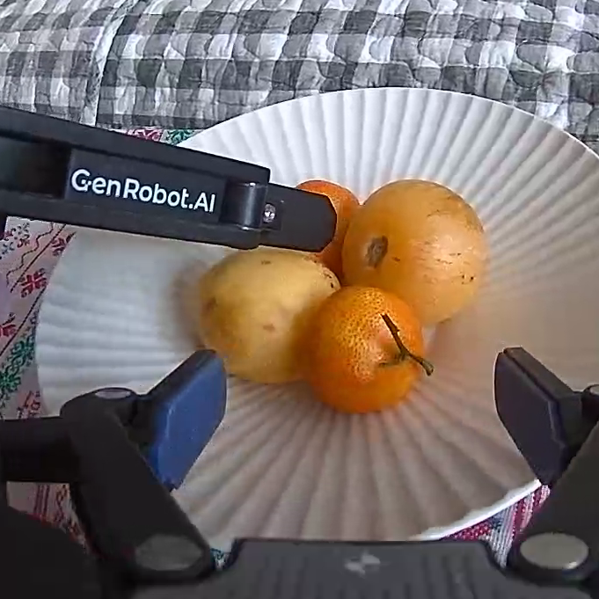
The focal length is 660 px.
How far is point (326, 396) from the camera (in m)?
0.194
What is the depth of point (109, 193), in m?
0.118
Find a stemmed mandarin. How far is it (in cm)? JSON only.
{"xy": [366, 347], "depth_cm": 18.7}
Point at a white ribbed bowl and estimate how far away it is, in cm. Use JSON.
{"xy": [551, 176], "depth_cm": 24.3}
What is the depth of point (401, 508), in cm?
15.1
